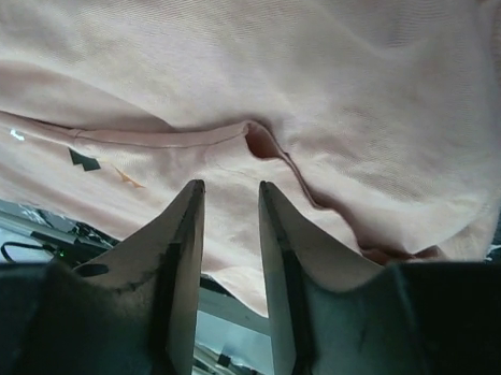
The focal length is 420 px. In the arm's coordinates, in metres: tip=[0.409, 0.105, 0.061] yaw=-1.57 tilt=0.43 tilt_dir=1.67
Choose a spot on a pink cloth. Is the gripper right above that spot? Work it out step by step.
Pink cloth: pixel (328, 33)
Going straight down, the gripper lands at: (269, 113)
Gap right in the picture ≈ 0.017 m
Gap up in the picture ≈ 0.048 m
Picture right, in the arm's axes = (cos(yaw), sin(yaw)) = (cos(-1.57), sin(-1.57)) = (0.001, -1.000)
Picture up, in the arm's axes = (-sin(yaw), cos(yaw)) = (1.000, 0.001)
Move = gap right · picture right + gap up · picture up = 0.017 · (0.001, -1.000) + 0.048 · (1.000, 0.001) = (0.048, -0.017) m
Target = tip + move = (0.409, 0.105) + (0.048, -0.017) = (0.457, 0.088) m
Length of the move = √(0.048² + (-0.017)²) = 0.051 m
Lined up (within 0.02 m)? 0.051 ≥ 0.02, so no
